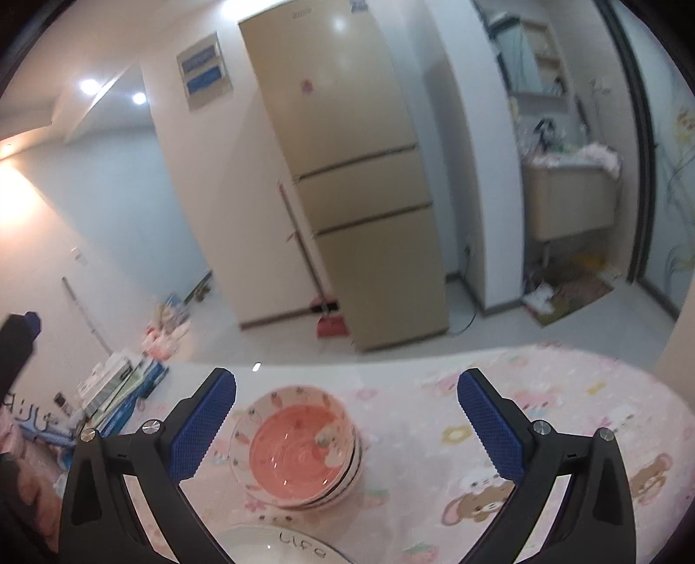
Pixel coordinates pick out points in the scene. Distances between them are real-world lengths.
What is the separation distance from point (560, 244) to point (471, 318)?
1051mm

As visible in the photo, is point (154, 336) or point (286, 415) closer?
point (286, 415)

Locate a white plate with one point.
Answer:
(277, 545)

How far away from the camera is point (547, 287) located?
134.4 cm

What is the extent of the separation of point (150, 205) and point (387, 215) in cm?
287.2

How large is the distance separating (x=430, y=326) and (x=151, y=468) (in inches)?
53.61

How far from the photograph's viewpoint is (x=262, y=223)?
5.050 ft

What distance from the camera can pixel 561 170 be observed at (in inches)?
34.73

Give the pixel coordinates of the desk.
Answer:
(543, 390)

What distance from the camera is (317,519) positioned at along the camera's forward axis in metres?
0.200

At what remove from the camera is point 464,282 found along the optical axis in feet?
5.332

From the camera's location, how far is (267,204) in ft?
4.844

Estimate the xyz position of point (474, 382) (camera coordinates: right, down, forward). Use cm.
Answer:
(5.0, 3.5, 9.2)

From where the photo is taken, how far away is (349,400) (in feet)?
1.099

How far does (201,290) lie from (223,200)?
1886 mm

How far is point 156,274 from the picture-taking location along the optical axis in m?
2.390

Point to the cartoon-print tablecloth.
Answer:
(586, 415)

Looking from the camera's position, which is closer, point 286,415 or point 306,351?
point 286,415

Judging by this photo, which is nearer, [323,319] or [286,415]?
[286,415]

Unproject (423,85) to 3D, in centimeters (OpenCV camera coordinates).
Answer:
(42.5, -115.6, 111.2)
